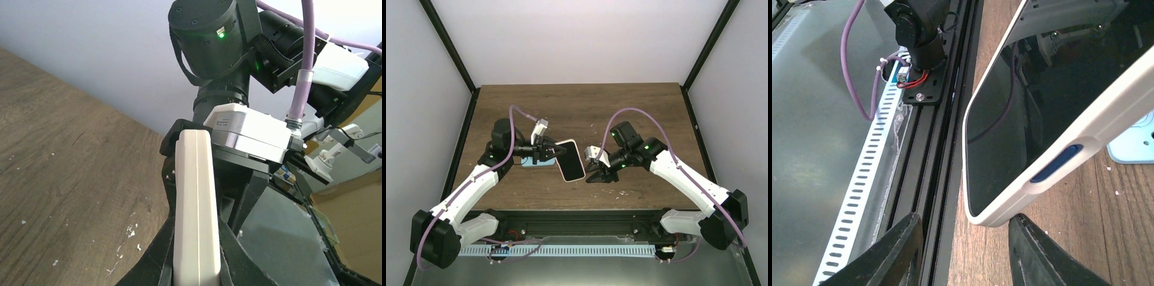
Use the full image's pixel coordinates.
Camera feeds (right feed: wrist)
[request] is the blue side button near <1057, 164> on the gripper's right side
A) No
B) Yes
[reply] B) Yes
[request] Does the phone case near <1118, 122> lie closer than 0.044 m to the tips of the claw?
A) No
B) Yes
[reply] A) No
